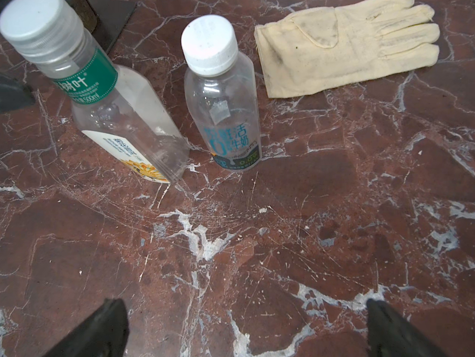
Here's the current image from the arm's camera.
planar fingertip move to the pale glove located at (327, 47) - Right: 119 millimeters; up: 69 millimeters.
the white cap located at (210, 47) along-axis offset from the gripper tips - 129 millimeters.
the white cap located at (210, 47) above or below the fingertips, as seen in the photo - Above.
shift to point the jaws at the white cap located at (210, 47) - Left: 24 millimeters; up: 79 millimeters.
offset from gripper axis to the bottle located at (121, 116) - Left: 102 millimeters; up: 30 millimeters.
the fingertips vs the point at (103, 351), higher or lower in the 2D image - Higher.
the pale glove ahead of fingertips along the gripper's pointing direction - 338 millimeters.
